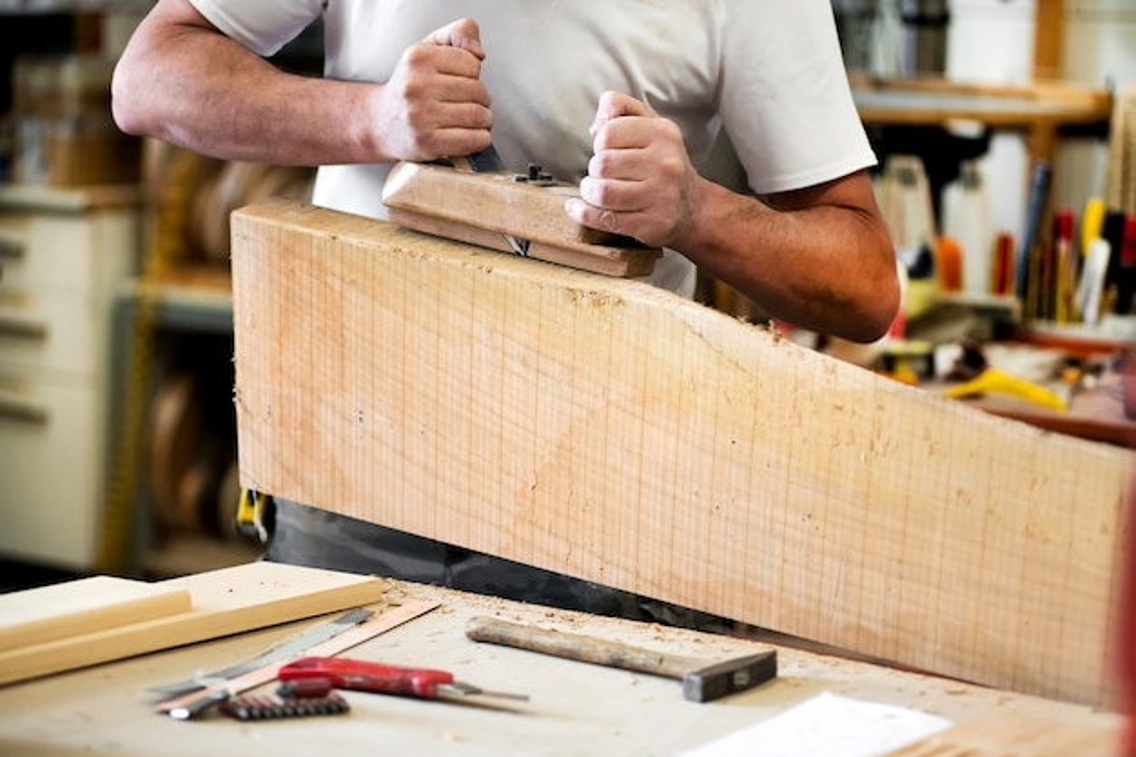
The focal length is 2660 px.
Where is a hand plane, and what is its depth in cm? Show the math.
Location: (507, 213)
Edges: (387, 176), (652, 260)
Size in the image = √((652 - 387)² + (260 - 176)²) = 278 px
Physical size ≈ 24.7 cm
Distance from the camera = focal length × physical size / size in the image = 2660 × 24.7 / 278 = 236.3 cm
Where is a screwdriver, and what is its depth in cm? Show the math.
Location: (385, 679)
Edges: (282, 667), (527, 696)
Size in the image = √((527 - 282)² + (696 - 667)²) = 247 px
Physical size ≈ 19.1 cm
Distance from the camera = focal length × physical size / size in the image = 2660 × 19.1 / 247 = 205.7 cm
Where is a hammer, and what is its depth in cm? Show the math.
Location: (632, 658)
Edges: (469, 629), (770, 679)
Size in the image = √((770 - 469)² + (679 - 629)²) = 305 px
Physical size ≈ 24.2 cm
Distance from the camera = focal length × physical size / size in the image = 2660 × 24.2 / 305 = 211.1 cm
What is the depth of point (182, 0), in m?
2.670
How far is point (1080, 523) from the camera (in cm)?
209.3
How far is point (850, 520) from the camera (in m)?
2.176
